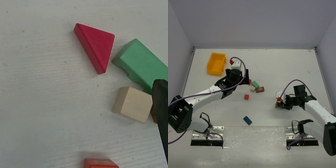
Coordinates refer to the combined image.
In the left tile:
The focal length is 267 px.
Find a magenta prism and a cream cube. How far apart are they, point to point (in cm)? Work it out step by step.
Magenta prism: pixel (93, 47), depth ≈ 27.3 cm
Cream cube: pixel (132, 104), depth ≈ 27.0 cm
Difference across the image ≈ 7.0 cm
Depth difference = 27.3 - 27.0 = 0.3 cm
Total distance = √(difference across the image² + depth difference²) = √(7.0² + 0.3²) = 7.0 cm
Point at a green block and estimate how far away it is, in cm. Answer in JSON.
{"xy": [143, 63], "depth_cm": 28.0}
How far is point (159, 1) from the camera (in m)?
0.33
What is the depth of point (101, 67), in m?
0.27
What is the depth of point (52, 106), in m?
0.29
